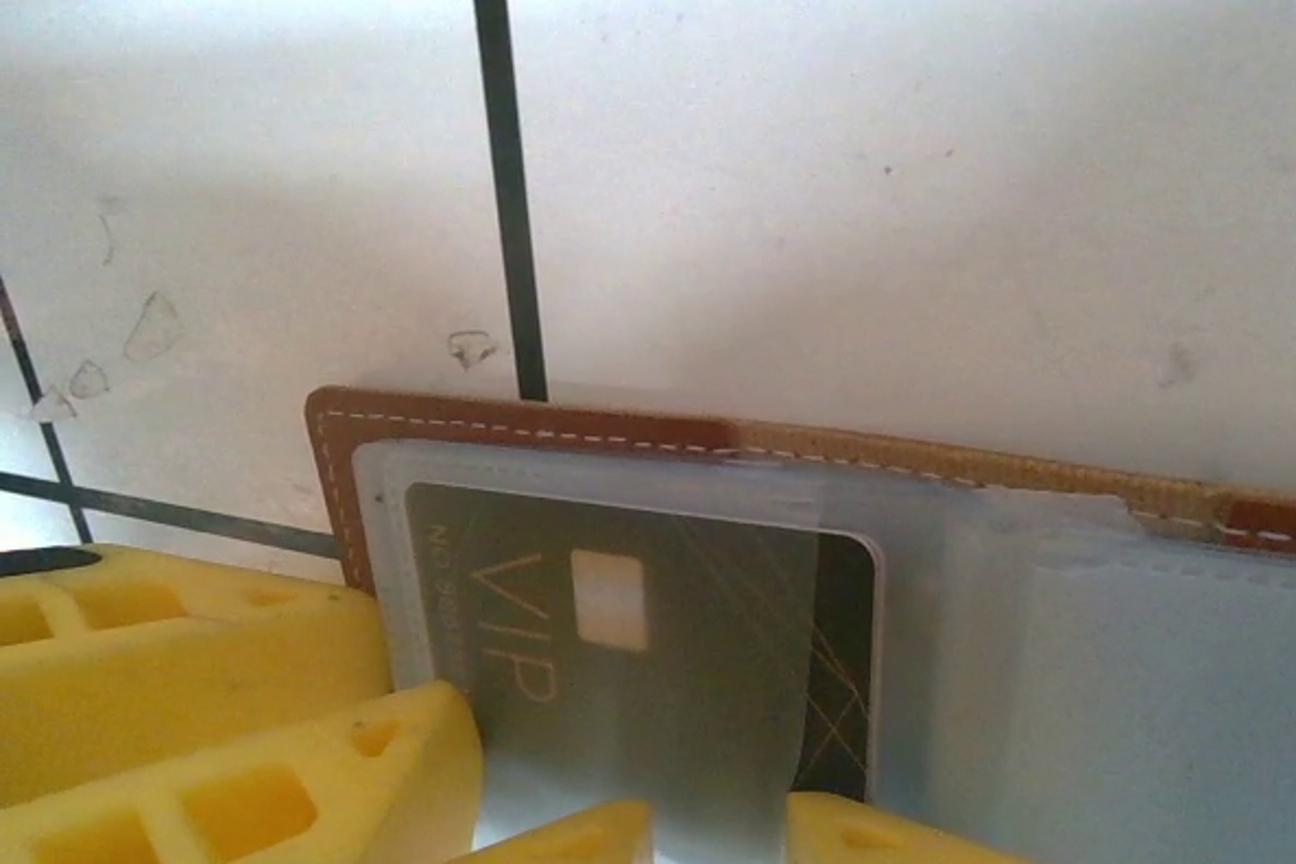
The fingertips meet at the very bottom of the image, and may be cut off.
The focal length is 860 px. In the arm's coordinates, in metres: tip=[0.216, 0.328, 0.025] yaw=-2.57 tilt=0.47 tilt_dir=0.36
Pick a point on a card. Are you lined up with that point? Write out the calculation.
Card: pixel (716, 821)
Where the gripper would land: (732, 819)
Offset right in the image ≈ -0.002 m
Offset up in the image ≈ -0.002 m
Image right, in the arm's axes = (cos(yaw), sin(yaw)) = (cos(-2.57), sin(-2.57)) = (-0.841, -0.541)
Image up, in the arm's axes = (-sin(yaw), cos(yaw)) = (0.541, -0.841)
Move = offset right × image right + offset up × image up = -0.002 × (-0.841, -0.541) + (-0.002) × (0.541, -0.841) = (0.001, 0.003) m
New position = tip + move = (0.216, 0.328) + (0.001, 0.003) = (0.217, 0.331) m
Distance to move = √(0.001² + 0.003²) = 0.003 m
Lined up (within 0.02 m)? 0.003 < 0.02, so yes
